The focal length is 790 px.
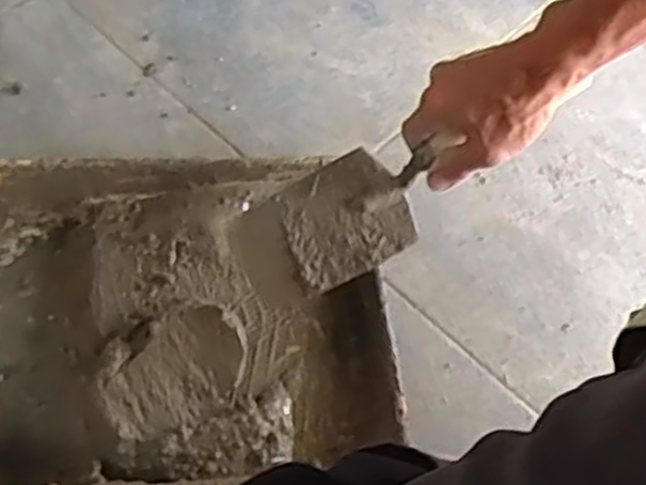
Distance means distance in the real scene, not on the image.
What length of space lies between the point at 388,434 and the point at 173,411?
16.7cm

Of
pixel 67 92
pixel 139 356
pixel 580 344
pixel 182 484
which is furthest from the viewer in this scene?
pixel 67 92

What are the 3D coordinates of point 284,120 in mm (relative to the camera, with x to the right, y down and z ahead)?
(-38, -120, 780)

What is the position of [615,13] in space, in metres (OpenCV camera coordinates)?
(0.169, -0.133, 0.476)

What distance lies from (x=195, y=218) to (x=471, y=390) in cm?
27.5

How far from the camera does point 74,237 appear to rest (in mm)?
688

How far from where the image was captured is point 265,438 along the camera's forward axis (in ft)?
1.950

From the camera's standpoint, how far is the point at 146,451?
57.8 cm

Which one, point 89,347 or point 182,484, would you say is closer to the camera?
point 182,484

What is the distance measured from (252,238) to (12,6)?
421 millimetres

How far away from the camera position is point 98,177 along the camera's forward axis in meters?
0.669

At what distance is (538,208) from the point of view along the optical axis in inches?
29.62

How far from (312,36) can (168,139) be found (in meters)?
0.196

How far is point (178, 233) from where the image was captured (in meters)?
0.681

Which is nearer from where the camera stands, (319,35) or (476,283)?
(476,283)

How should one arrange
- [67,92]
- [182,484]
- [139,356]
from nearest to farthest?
1. [182,484]
2. [139,356]
3. [67,92]

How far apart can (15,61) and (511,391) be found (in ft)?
1.873

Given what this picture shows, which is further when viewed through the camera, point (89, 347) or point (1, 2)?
point (1, 2)

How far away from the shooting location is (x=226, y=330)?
24.93 inches

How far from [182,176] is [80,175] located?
86 mm

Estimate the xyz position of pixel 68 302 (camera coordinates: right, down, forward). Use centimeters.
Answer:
(-21.6, 5.1, 66.0)

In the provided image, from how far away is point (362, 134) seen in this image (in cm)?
78.3

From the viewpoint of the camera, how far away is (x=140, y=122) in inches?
30.18
